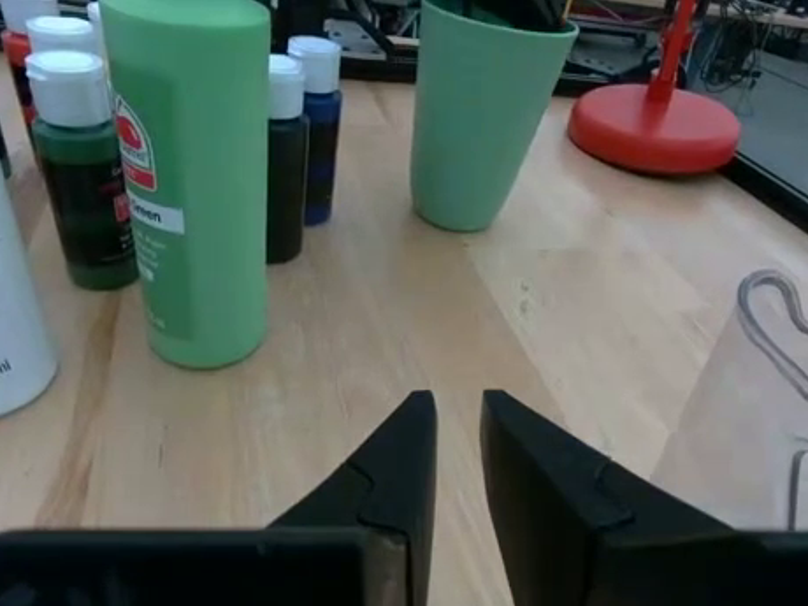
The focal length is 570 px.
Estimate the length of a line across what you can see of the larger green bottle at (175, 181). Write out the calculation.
Physical span: about 4.5 cm
Edge pixels: (127, 181), (266, 181)
Span in pixels = 266 - 127 = 139 px
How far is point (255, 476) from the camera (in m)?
0.203
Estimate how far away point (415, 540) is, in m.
0.064
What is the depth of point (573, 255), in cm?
36.2
